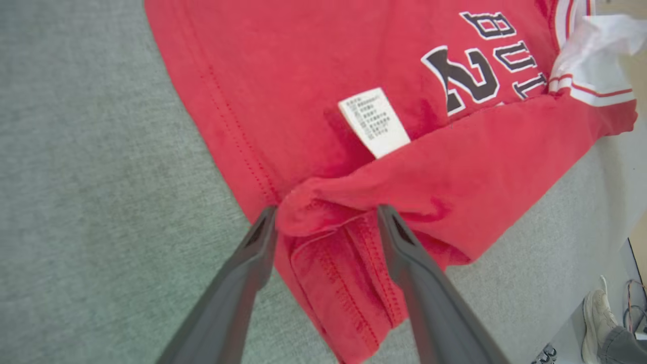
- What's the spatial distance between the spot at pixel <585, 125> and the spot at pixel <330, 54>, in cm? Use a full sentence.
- The spot at pixel <585, 125> and the spot at pixel <330, 54> sit about 26.2 cm from each other.
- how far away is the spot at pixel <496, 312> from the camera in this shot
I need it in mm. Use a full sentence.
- The spot at pixel <496, 312> lies at roughly 156 mm from the camera.
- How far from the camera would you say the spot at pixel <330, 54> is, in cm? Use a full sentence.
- The spot at pixel <330, 54> has a depth from the camera of 13.4 cm.
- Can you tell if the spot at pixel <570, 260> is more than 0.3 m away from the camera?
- no
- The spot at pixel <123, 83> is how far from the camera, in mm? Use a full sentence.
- The camera sees the spot at pixel <123, 83> at a depth of 102 mm.
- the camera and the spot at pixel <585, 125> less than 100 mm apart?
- no
